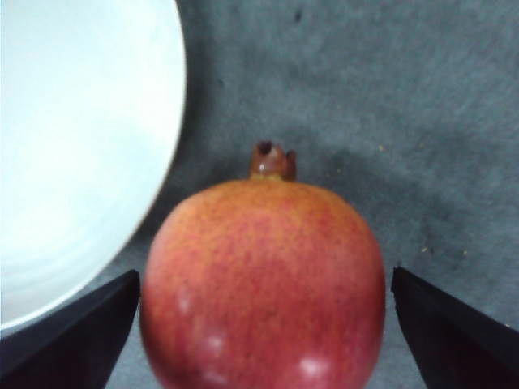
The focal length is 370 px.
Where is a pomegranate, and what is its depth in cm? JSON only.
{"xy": [263, 288], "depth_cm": 8.6}
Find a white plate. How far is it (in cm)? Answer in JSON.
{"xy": [94, 68], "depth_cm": 16.2}
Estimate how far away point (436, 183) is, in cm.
15.1
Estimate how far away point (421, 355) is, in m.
0.100
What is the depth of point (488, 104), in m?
0.150
